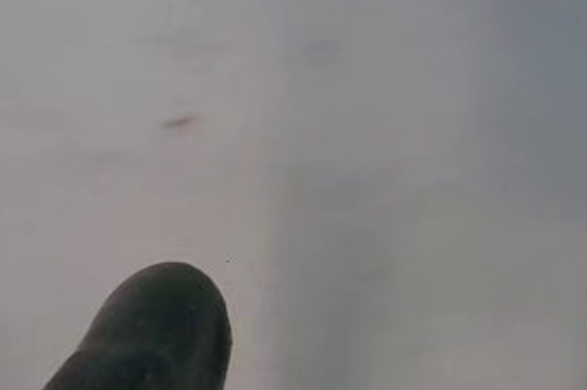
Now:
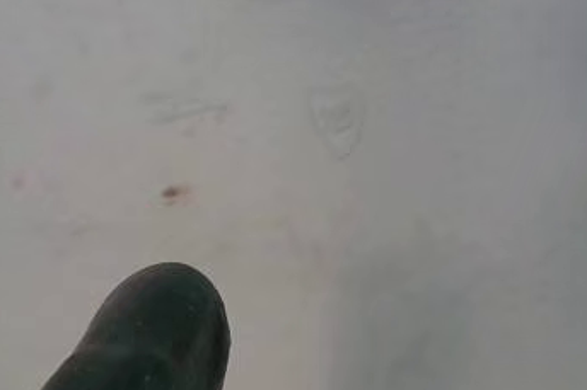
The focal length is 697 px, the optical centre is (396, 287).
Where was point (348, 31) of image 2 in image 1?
out of view
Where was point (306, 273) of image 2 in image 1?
[269, 196]
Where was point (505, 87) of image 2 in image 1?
[415, 30]
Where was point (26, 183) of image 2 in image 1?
[36, 128]
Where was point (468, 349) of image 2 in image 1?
[406, 258]
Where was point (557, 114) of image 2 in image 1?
[456, 51]
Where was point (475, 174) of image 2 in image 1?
[398, 103]
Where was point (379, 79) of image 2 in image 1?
[318, 27]
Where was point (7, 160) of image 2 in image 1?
[21, 109]
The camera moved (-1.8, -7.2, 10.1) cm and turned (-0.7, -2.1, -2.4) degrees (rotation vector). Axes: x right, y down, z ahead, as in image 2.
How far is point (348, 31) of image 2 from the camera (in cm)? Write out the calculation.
In image 1: out of view, so can't triangulate
Estimated depth ~ 33.6 cm
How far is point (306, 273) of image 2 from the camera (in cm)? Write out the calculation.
In image 1: (269, 196)
Lens distortion: small
With the camera's turn undone = (269, 196) rotated by (0.7, 2.1, 2.4) degrees = (299, 183)
Shift in y = 183 - 273 = -90 px
Pixels from centre = 183 - 287 = -104 px
Depth = (focal length * move down - pixels from centre * move ahead) / shift = (697 * (-7.2) - (-104) * 10.1) / (-90) = (-5018.4 - (-1050.4)) / (-90) = -3968 / (-90) = 44.1 cm
